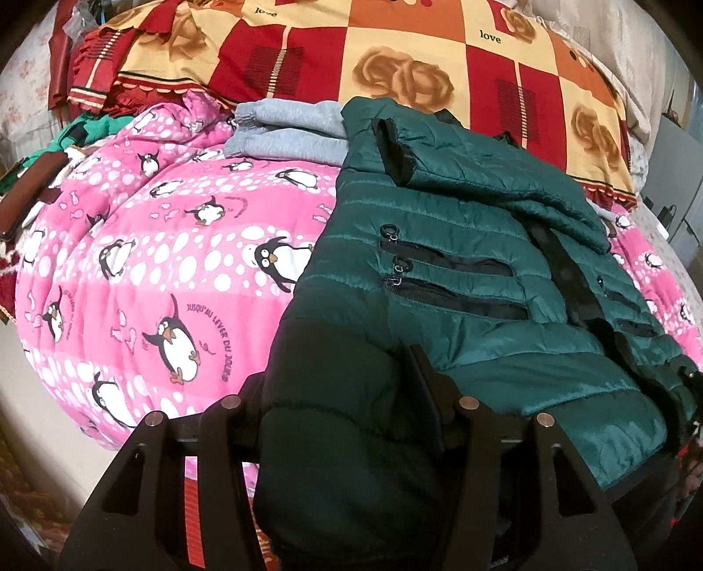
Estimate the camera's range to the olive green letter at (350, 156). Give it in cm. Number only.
Can't see any olive green letter.
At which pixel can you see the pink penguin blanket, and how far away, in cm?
(168, 262), 18.9 cm
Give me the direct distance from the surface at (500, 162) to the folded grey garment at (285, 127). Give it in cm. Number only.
34.4
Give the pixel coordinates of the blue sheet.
Can't see any blue sheet.
